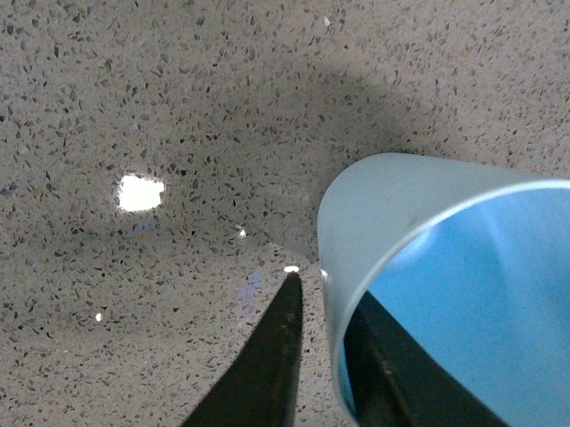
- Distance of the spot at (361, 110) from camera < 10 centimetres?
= no
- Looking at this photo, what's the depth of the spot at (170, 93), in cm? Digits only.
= 13
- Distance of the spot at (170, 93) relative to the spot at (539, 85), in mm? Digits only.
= 163
